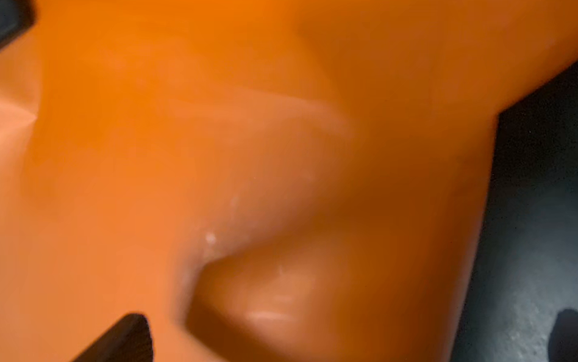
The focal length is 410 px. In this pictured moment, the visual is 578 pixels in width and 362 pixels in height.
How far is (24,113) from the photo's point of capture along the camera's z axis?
0.13 metres

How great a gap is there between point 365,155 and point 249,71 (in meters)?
0.03

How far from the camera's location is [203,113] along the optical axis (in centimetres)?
10.3

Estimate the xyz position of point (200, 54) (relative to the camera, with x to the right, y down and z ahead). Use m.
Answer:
(-0.021, -0.029, 0.098)

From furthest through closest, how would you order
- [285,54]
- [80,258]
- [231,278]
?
[80,258]
[231,278]
[285,54]

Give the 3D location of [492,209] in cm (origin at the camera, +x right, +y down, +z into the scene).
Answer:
(7.1, 0.9, 13.7)

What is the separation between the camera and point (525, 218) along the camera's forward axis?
0.13m

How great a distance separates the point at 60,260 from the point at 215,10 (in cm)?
9.3

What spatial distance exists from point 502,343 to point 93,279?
0.438 feet

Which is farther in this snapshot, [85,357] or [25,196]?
[25,196]

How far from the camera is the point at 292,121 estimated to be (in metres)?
0.09

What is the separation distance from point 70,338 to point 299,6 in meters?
0.12

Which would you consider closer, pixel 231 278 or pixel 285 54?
pixel 285 54

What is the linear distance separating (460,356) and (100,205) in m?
0.13

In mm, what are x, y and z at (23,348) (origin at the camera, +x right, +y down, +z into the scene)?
(-86, 49, 162)

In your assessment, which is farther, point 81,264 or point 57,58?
point 81,264

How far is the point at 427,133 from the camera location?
8.1 cm

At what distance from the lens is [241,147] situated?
98mm

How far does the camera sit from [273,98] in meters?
0.09

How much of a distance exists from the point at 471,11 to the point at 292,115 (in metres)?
0.04

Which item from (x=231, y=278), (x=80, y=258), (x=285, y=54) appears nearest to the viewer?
(x=285, y=54)

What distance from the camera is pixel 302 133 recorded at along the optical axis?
0.09 m

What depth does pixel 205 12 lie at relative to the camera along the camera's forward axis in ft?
0.30
